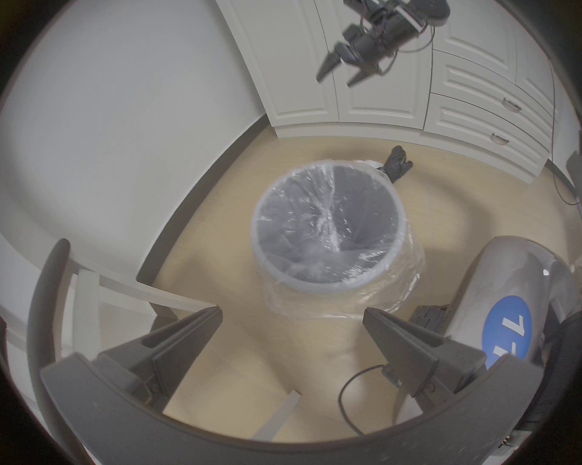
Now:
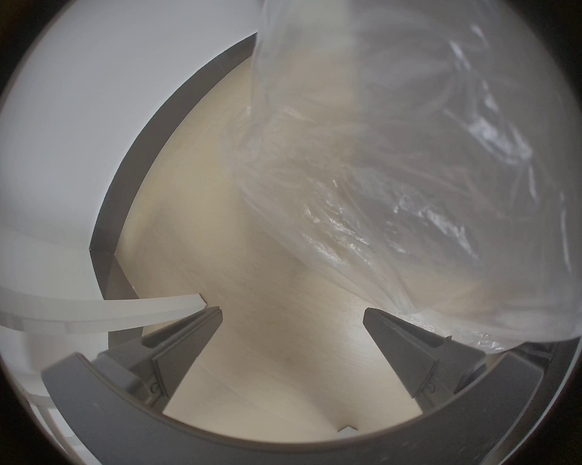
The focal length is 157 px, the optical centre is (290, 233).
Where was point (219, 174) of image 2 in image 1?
[229, 242]
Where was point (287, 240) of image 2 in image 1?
[261, 276]
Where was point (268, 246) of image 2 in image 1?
[252, 279]
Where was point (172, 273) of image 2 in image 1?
[200, 295]
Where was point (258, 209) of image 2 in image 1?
[248, 261]
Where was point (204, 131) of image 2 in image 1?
[219, 212]
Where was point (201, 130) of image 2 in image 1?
[218, 211]
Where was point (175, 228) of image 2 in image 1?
[203, 270]
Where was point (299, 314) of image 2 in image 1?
[265, 311]
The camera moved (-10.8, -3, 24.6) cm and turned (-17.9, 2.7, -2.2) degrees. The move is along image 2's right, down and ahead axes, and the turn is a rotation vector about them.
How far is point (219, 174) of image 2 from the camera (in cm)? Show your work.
In image 1: (229, 242)
Lens distortion: too large to triangulate
Estimated depth ~ 28.4 cm
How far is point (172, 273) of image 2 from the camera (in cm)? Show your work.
In image 1: (200, 295)
Lens distortion: too large to triangulate
Estimated depth ~ 25.7 cm
